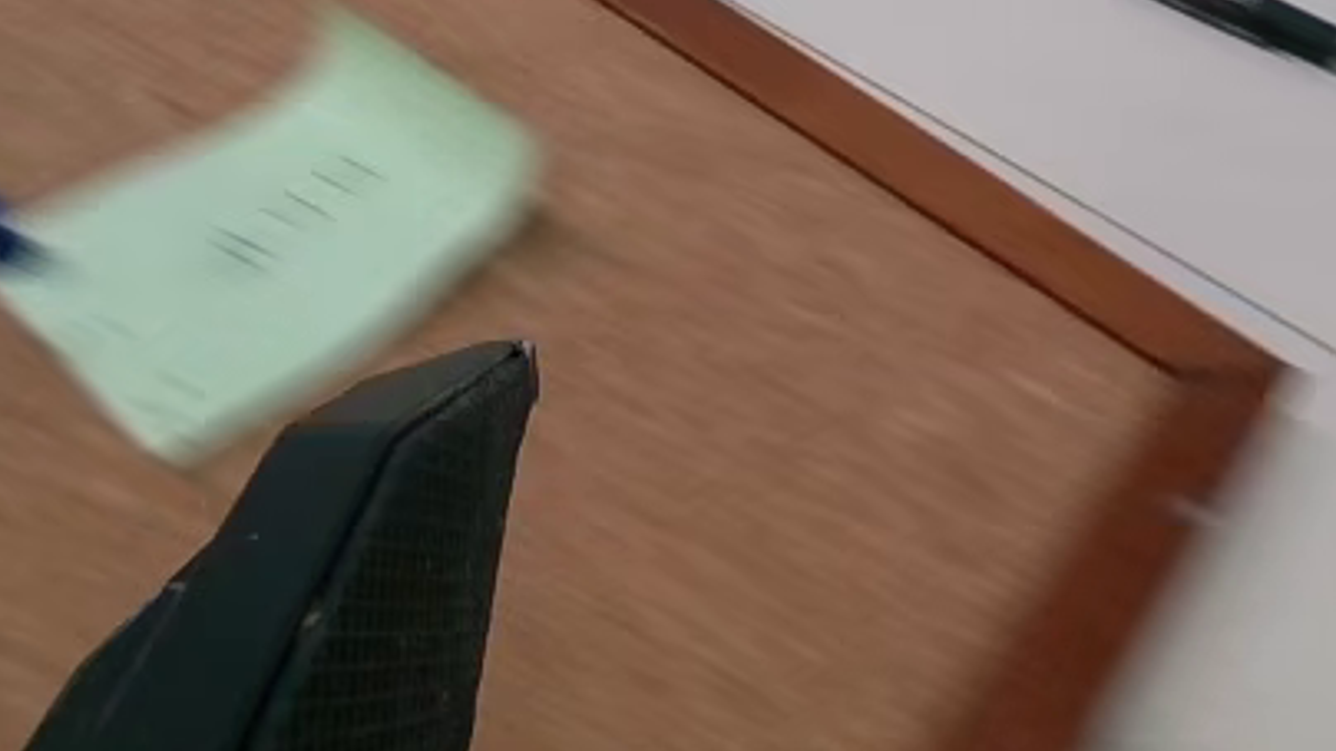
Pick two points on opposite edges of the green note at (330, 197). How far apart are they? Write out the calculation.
Actual size ≈ 8.1 cm
Edges: (65, 365), (485, 100)
Size in the image = √((485 - 65)² + (365 - 100)²) = 497 px
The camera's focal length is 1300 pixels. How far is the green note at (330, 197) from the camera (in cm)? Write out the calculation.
Depth = focal length · actual size / size in the image = 1300 · 8.1 / 497 = 21.2 cm
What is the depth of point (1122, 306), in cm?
23.7
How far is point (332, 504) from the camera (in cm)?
7.1
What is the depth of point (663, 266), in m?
0.219
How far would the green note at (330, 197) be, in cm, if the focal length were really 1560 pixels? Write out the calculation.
Depth = focal length · actual size / size in the image = 1560 · 8.1 / 497 = 25.4 cm
